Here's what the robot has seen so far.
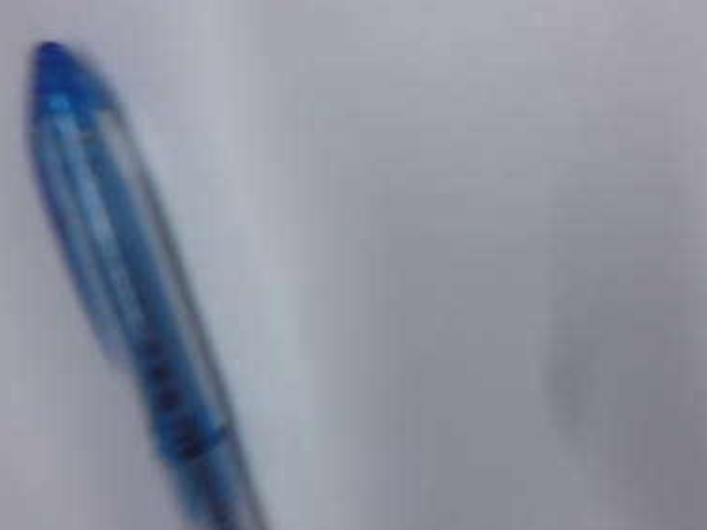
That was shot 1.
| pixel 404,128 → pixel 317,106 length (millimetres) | 15 |
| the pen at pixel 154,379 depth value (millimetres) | 141 |
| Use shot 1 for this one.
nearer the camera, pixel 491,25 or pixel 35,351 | pixel 491,25 |
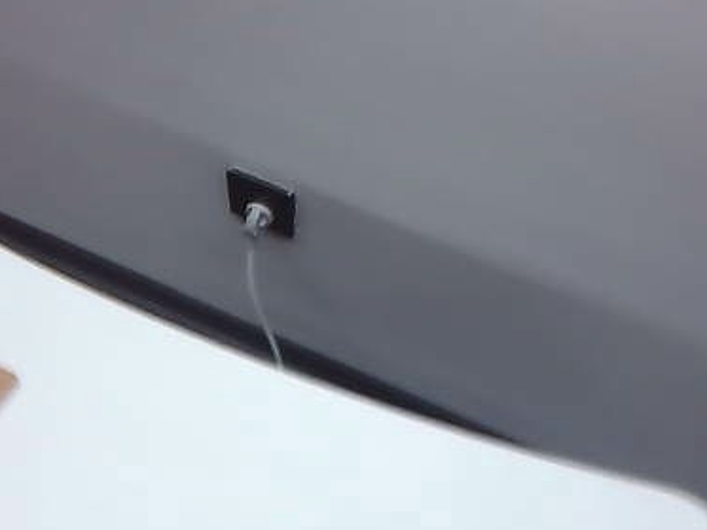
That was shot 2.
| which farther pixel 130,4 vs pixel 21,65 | pixel 21,65 |
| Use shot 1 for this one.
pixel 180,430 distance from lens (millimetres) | 143 |
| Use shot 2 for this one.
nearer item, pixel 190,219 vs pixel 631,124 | pixel 631,124 |
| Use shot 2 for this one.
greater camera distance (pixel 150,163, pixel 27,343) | pixel 150,163 |
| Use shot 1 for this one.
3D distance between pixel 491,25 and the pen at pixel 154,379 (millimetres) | 78 |
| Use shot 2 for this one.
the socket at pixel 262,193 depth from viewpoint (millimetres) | 1041 |
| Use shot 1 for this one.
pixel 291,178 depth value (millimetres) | 143 |
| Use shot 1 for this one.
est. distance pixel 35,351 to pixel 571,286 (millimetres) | 94 |
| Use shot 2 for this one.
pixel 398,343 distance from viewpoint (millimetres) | 1161 |
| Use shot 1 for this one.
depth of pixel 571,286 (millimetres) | 136 |
